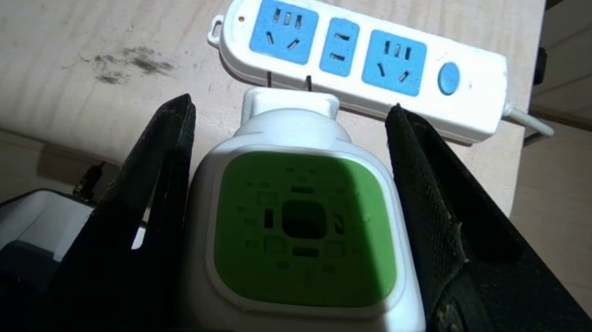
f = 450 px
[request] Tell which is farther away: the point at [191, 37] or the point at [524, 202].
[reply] The point at [524, 202] is further away.
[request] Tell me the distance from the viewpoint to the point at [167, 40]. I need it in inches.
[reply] Maybe 10.6 inches.
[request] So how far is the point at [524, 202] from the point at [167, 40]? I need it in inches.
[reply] The distance is about 43.4 inches.
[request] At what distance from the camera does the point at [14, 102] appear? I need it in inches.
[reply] 10.2 inches, roughly.
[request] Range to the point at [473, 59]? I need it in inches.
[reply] Roughly 10.5 inches from the viewpoint.
